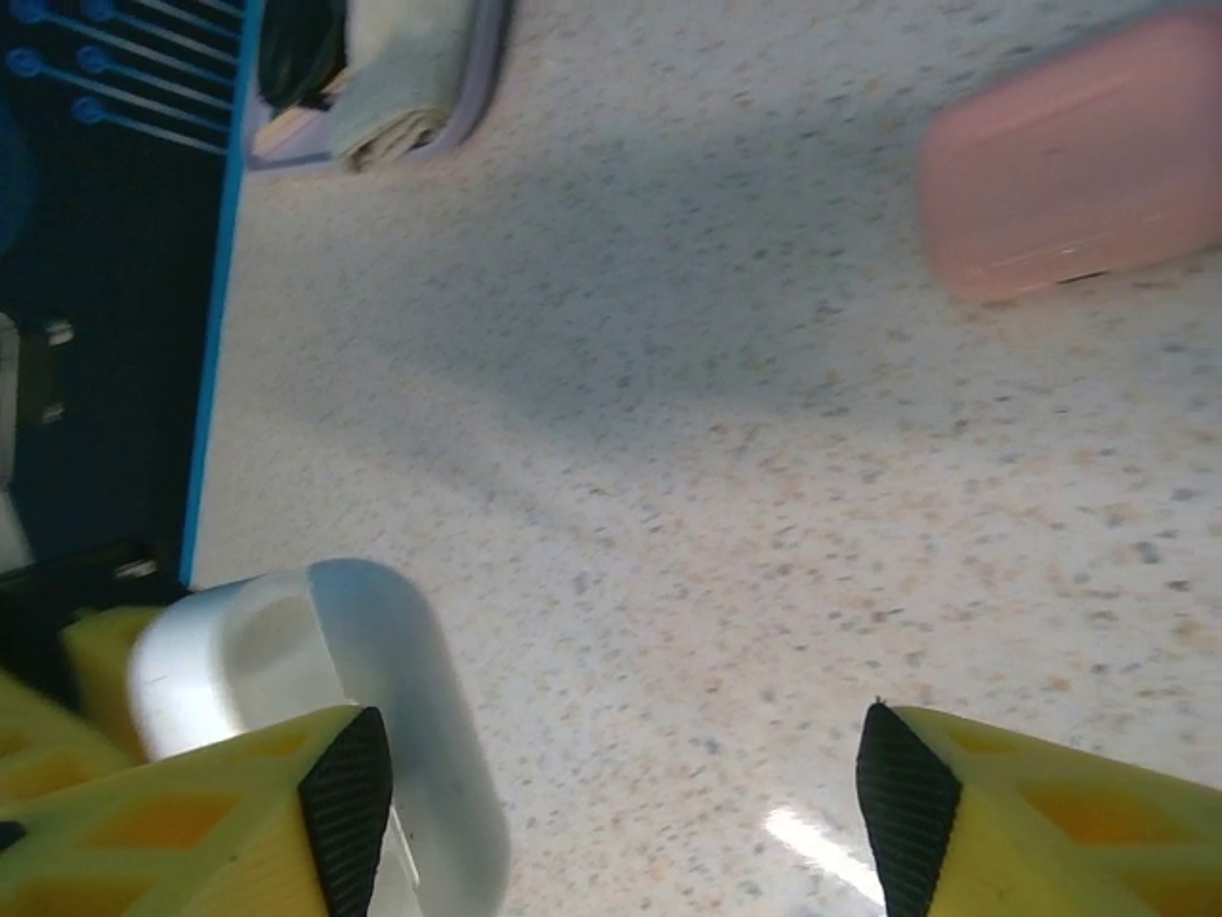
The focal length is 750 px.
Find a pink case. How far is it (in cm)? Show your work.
Location: (1070, 172)
Edge pixels: (1056, 56), (1106, 272)
Apparent size = sqrt((1106 - 1056)^2 + (272 - 56)^2) = 222 px
Real size: about 4.3 cm
Distance = focal length * real size / apparent size = 750 * 4.3 / 222 = 14.5 cm
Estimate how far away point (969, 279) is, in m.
0.16
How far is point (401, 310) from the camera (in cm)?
36.9
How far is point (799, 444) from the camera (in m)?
0.20
